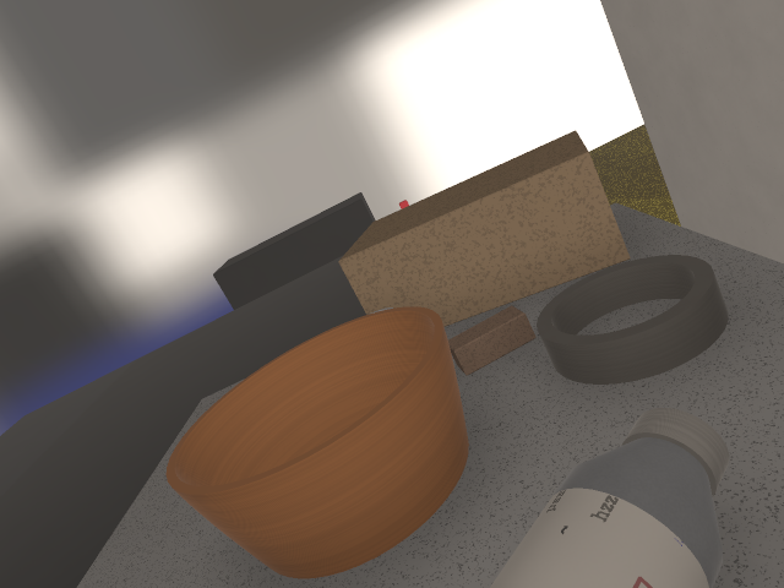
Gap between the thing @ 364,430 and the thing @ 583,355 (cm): 5cm
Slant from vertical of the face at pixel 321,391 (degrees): 14 deg
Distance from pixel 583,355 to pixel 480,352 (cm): 9cm
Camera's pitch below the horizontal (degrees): 15 deg
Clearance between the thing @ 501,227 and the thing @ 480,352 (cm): 5cm
